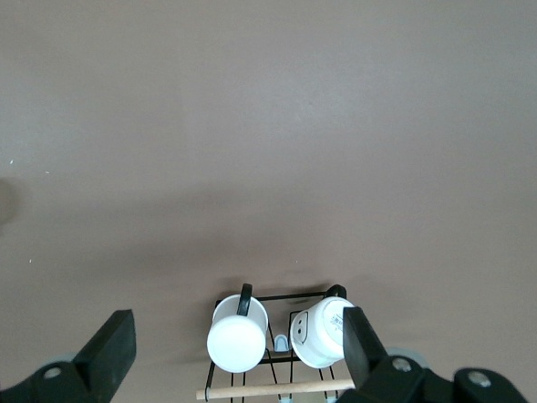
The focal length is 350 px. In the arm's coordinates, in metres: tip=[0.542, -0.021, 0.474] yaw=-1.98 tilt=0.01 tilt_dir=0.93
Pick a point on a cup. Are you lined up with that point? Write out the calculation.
Cup: pixel (237, 335)
Spot straight below the gripper: (257, 188)
Gap right in the image ≈ -0.031 m
Gap up in the image ≈ -0.194 m
Image right, in the arm's axes = (cos(yaw), sin(yaw)) = (cos(-1.98), sin(-1.98)) = (-0.398, -0.917)
Image up, in the arm's axes = (-sin(yaw), cos(yaw)) = (0.917, -0.398)
Move = gap right × image right + gap up × image up = -0.031 × (-0.398, -0.917) + (-0.194) × (0.917, -0.398) = (-0.166, 0.106) m
Goal = tip + move = (0.542, -0.021) + (-0.166, 0.106) = (0.376, 0.085) m
Distance to move = √((-0.166)² + 0.106²) = 0.197 m
Lined up (within 0.02 m)? 0.197 ≥ 0.02, so no
